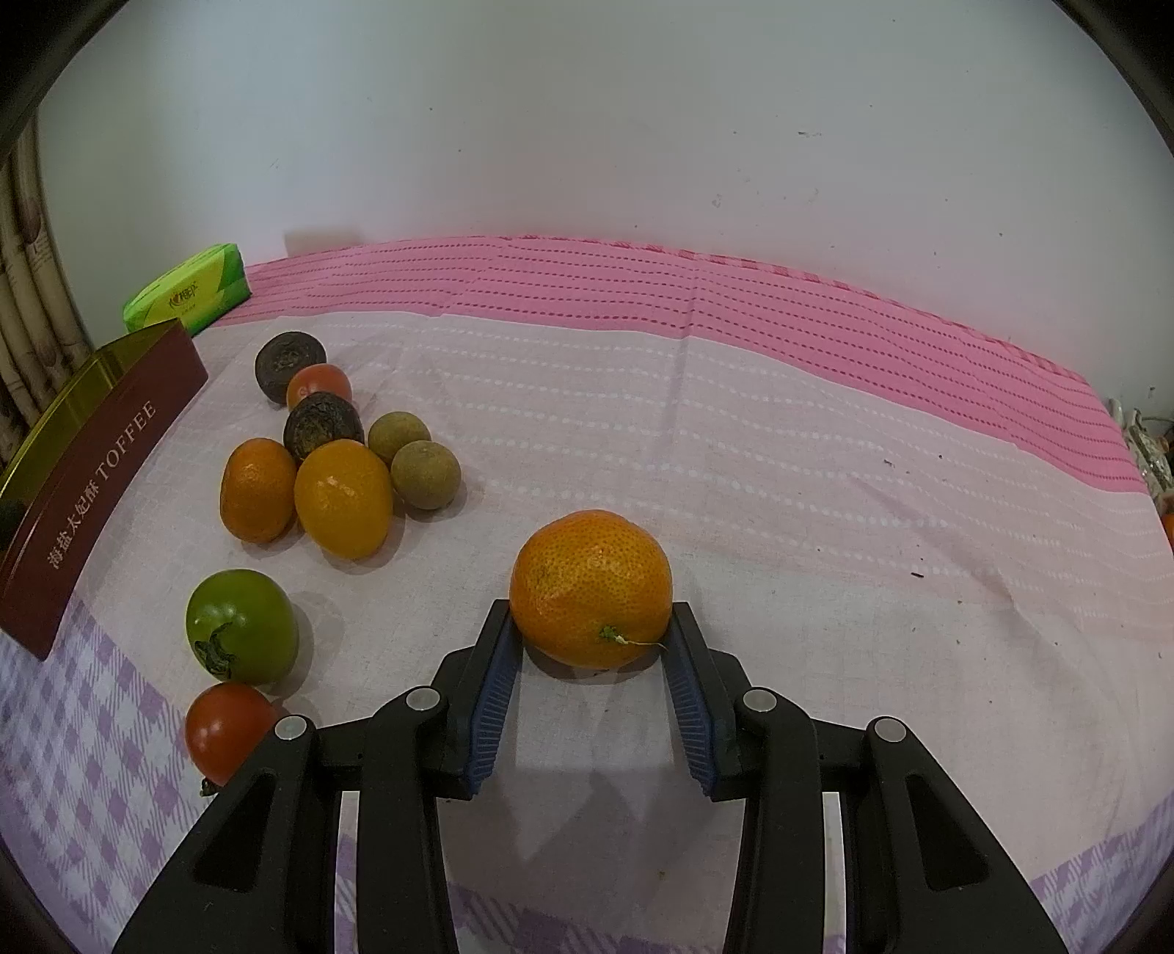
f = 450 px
Prompt: Scanning the image left to right, which of the orange seen at (593, 577) or the small red tomato seen at (312, 379) would the arm reach last?
Response: The orange.

Prompt: If a robot correctly reported which side of the orange seen at (593, 577) the small red tomato seen at (312, 379) is on, what did it report, left or right?
Response: Left.

Prompt: If this picture were projected onto a screen, which side would the cloth seen at (890, 508) be on for the audience in front: right or left?
Response: Right.

Prompt: If a grasp were aimed at the exact centre of this view, on which side of the gripper would the green tomato seen at (242, 627) be, left or right?
Response: Left.

